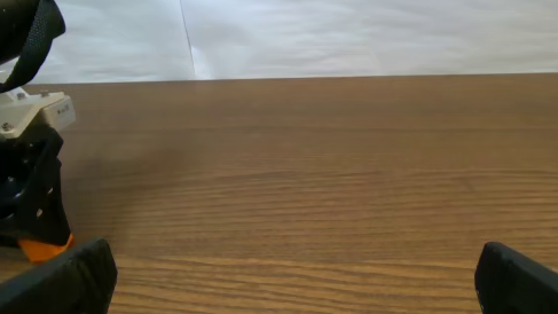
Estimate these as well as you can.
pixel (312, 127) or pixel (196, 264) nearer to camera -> Pixel (196, 264), by the look of it.
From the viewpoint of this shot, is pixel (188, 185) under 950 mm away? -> Yes.
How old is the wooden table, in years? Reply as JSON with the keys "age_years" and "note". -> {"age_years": null, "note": "The table's age can't be told from the photo."}
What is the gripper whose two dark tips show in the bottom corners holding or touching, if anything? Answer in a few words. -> Nothing that can be seen.
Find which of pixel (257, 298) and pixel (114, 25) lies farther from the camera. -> Looks like pixel (114, 25).
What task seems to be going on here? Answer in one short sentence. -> The exact task isn't clear, but robot equipment seems to be working at a wooden tabletop.
